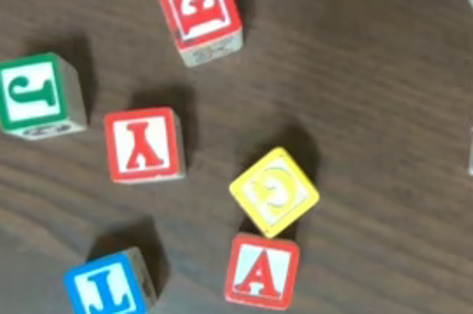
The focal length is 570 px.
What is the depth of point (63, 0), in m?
0.274
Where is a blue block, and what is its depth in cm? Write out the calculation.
Location: (102, 283)
Edges: (74, 305), (138, 281)
Span in pixels = sqrt((138 - 74)^2 + (305 - 281)^2) = 68 px
Physical span ≈ 3.0 cm
Depth = focal length * physical span / span in pixels = 570 * 3.0 / 68 = 25.1 cm
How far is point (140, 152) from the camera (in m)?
0.249
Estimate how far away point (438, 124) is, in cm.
28.3
